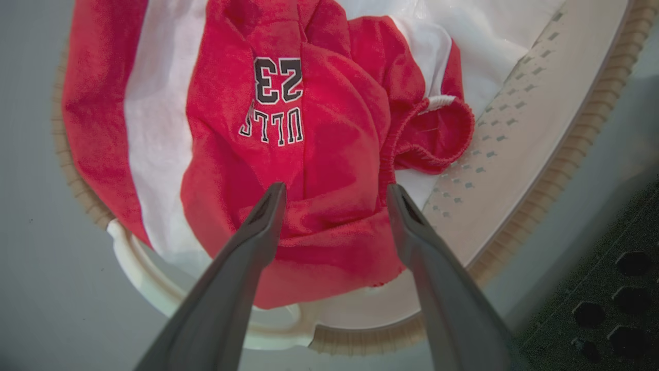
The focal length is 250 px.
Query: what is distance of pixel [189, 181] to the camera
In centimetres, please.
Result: approximately 13.8 centimetres
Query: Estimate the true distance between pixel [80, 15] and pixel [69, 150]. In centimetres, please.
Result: approximately 7.1 centimetres
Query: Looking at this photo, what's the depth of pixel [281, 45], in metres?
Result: approximately 0.149 metres
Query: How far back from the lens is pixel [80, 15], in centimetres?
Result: approximately 11.6 centimetres
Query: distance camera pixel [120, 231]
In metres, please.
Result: approximately 0.132 metres
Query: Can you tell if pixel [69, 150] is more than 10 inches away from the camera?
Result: no
